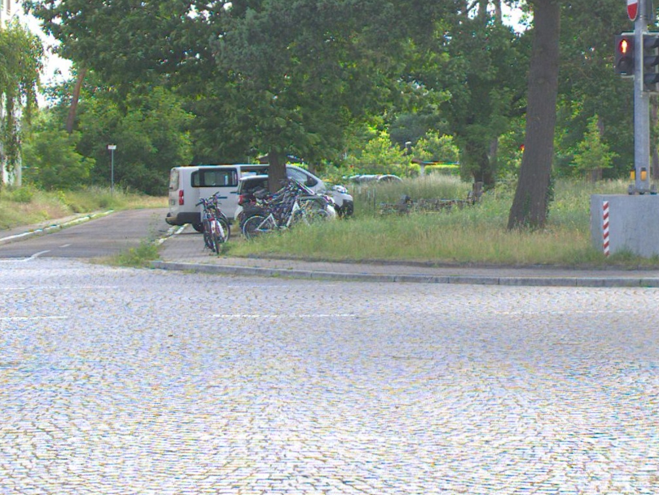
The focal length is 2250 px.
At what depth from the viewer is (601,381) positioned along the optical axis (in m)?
16.1

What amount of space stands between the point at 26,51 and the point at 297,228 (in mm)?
24655

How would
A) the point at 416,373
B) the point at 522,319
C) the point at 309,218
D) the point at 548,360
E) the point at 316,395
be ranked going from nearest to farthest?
the point at 316,395 → the point at 416,373 → the point at 548,360 → the point at 522,319 → the point at 309,218

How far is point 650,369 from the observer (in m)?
17.2

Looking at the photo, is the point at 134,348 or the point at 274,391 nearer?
the point at 274,391

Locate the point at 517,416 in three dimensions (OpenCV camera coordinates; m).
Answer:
(1.16, 1.04, 13.90)

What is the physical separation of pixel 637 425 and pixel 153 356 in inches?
230

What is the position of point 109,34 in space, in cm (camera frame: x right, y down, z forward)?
(-512, -490, 5216)

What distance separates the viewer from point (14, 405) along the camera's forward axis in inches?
576

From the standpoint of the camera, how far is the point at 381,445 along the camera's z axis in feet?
40.8

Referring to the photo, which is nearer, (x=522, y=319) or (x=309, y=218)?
(x=522, y=319)

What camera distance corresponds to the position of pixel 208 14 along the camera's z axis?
5188 cm

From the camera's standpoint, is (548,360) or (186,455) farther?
(548,360)

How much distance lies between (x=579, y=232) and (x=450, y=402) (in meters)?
26.3

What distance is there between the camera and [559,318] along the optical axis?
22.8m

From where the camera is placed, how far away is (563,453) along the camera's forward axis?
12159 mm

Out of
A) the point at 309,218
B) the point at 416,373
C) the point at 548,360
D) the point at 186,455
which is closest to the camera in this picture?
the point at 186,455

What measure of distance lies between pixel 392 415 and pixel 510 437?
1235mm

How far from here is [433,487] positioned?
10778 mm

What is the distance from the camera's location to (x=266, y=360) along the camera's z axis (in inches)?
702

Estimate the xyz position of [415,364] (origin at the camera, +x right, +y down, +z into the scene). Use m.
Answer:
(0.67, 0.90, 17.46)

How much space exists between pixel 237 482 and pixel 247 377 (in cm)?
557

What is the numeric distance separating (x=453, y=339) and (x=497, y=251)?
585 inches
